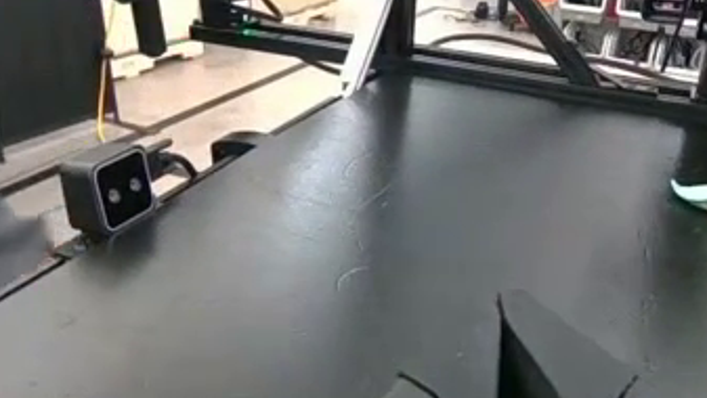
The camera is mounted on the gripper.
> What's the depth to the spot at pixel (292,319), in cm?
35.9 centimeters
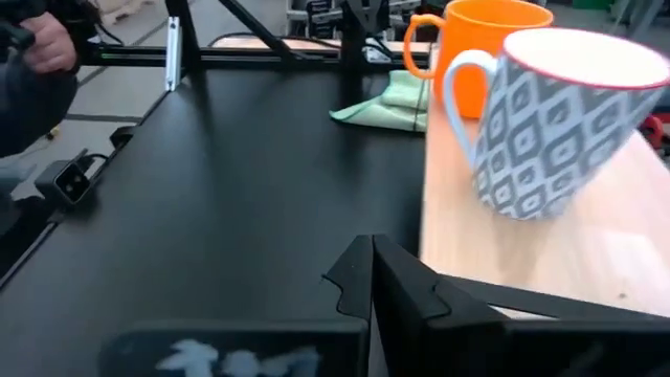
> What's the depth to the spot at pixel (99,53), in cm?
76.3 centimeters
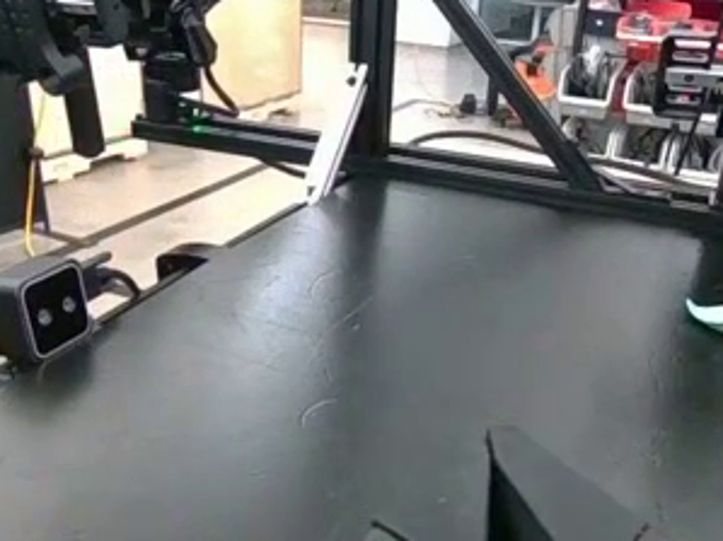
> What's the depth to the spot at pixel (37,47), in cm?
74.4 centimeters
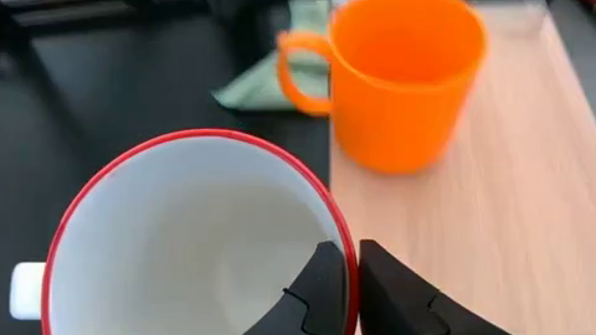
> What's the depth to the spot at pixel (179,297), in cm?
13.6 centimeters
